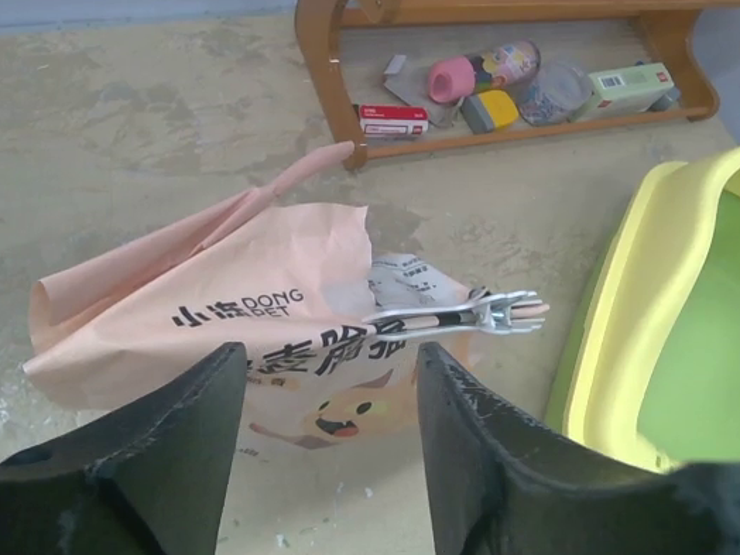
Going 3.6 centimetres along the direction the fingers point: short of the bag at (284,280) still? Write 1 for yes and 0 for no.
1
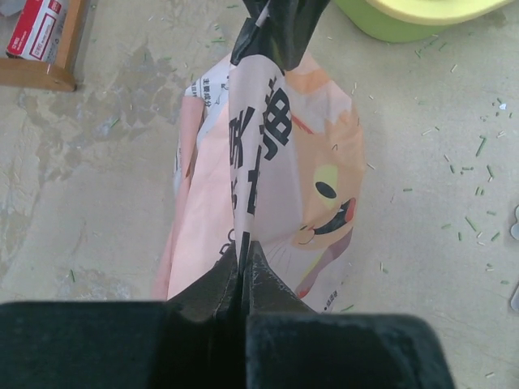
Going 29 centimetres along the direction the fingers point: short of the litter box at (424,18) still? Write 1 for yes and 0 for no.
0
